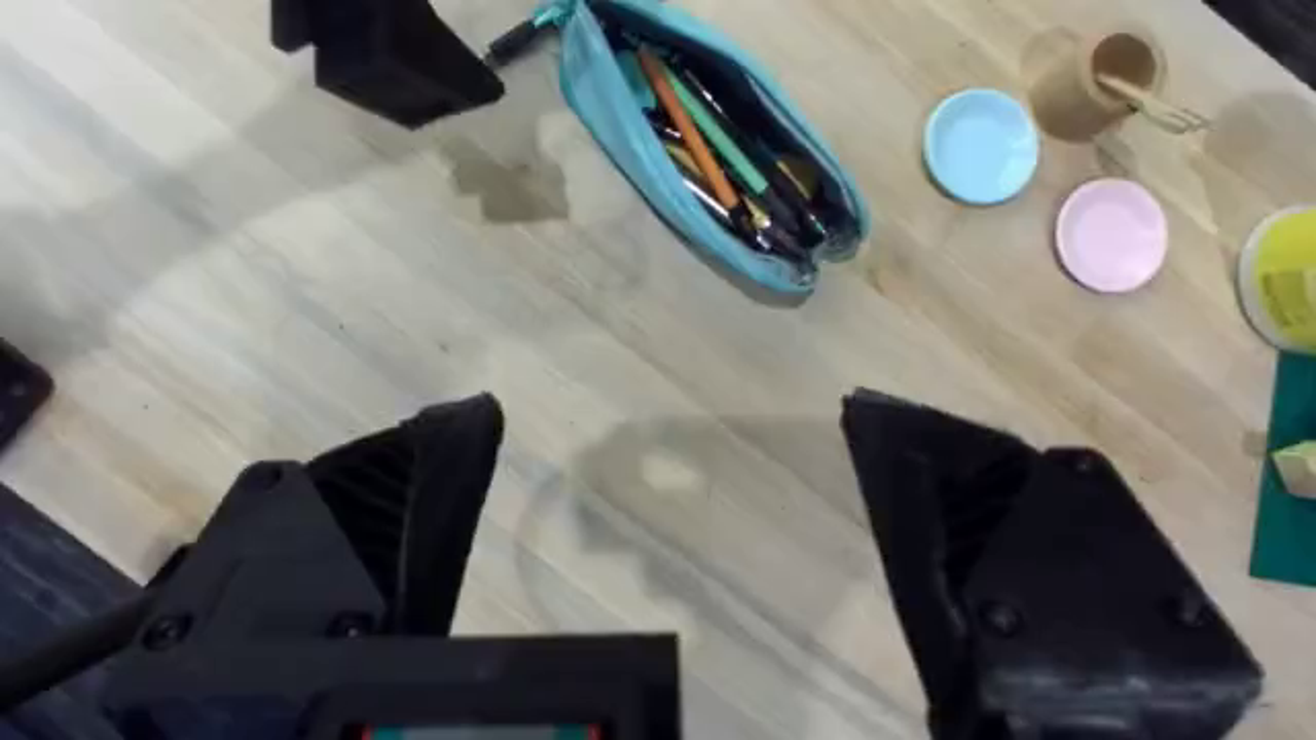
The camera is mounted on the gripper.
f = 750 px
The scene depth at the round pink dish located at (1111,231) is 522 mm.
The physical width of the round pink dish located at (1111,231) comes out to 80 mm.
